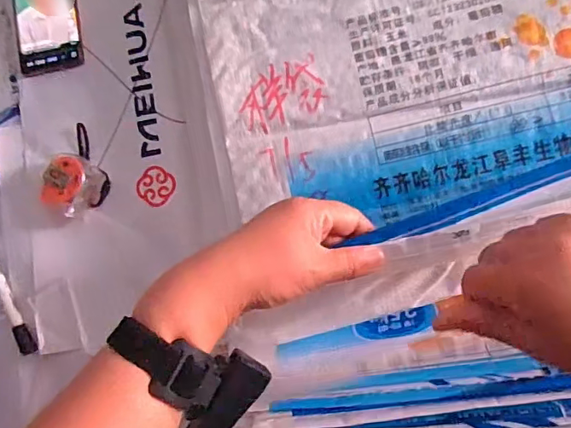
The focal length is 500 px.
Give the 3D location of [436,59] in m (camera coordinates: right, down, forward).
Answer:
(0.138, -0.141, 0.466)

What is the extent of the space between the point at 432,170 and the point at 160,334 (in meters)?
0.291

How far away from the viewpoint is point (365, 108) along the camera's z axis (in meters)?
0.470

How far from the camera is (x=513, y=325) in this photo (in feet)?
0.961

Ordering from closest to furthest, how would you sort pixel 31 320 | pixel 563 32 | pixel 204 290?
pixel 204 290 < pixel 563 32 < pixel 31 320

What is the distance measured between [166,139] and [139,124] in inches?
1.45

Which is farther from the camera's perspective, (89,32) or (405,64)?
(89,32)

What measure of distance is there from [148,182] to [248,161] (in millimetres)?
128

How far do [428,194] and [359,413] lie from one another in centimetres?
20.8

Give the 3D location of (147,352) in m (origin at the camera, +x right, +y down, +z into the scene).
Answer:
(-0.081, 0.081, 0.286)

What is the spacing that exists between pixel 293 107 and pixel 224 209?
4.60 inches

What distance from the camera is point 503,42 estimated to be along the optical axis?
460 millimetres

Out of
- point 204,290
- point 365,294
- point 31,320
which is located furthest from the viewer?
point 31,320

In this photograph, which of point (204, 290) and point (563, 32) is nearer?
point (204, 290)

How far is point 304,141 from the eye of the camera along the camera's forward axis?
0.472 metres

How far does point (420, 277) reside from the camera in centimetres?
38.6

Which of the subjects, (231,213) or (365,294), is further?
(231,213)

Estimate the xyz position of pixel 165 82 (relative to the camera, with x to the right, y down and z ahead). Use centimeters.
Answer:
(-13.0, -14.2, 54.8)

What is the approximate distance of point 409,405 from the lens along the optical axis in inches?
14.11

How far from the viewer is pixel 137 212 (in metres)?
0.534

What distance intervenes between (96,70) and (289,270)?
1.248 ft

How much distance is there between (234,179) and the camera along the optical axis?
48.2 centimetres

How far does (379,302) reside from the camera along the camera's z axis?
397 mm
